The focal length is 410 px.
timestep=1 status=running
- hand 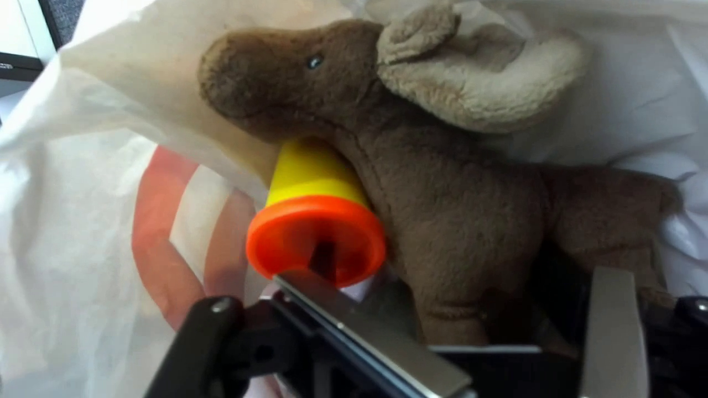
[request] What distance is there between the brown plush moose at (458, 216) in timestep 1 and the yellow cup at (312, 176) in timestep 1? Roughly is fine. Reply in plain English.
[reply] The brown plush moose at (458, 216) in timestep 1 and the yellow cup at (312, 176) in timestep 1 sit about 5 centimeters from each other.
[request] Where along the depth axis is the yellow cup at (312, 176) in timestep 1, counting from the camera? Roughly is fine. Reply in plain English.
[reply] Looking through the camera, the yellow cup at (312, 176) in timestep 1 is about 14 centimeters away.
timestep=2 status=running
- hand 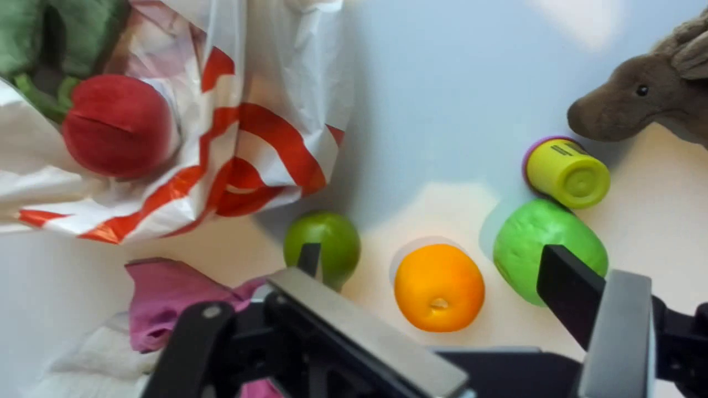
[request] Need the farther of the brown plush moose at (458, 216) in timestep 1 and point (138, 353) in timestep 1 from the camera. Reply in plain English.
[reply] Comparing how far the brown plush moose at (458, 216) in timestep 1 and point (138, 353) in timestep 1 are from the camera, the farther is point (138, 353) in timestep 1.
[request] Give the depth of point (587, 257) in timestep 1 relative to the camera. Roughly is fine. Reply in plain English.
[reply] The z-distance from the camera to point (587, 257) in timestep 1 is 14 centimeters.
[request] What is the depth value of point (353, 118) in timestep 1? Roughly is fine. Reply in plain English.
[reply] The distance from the camera to point (353, 118) in timestep 1 comes out to 13 centimeters.
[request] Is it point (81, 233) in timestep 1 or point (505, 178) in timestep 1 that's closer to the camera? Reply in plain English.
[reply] Of the two, point (81, 233) in timestep 1 and point (505, 178) in timestep 1, the one nearest the camera is point (505, 178) in timestep 1.
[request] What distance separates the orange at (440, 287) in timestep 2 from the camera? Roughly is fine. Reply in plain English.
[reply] The distance between the lens and the orange at (440, 287) in timestep 2 is 33 centimeters.
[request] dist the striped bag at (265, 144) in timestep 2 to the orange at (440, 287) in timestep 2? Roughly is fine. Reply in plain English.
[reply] In the real scene, the striped bag at (265, 144) in timestep 2 and the orange at (440, 287) in timestep 2 are separated by 18 centimeters, point to point.
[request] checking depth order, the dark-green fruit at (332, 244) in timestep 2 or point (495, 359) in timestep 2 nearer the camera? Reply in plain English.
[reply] Checking the dark-green fruit at (332, 244) in timestep 2 against point (495, 359) in timestep 2, the one with less depth is point (495, 359) in timestep 2.
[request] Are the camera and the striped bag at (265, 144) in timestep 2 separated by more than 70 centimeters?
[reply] Nope.
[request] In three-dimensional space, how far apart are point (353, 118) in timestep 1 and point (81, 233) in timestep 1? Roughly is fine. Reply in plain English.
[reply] The Euclidean distance from point (353, 118) in timestep 1 to point (81, 233) in timestep 1 measures 13 centimeters.
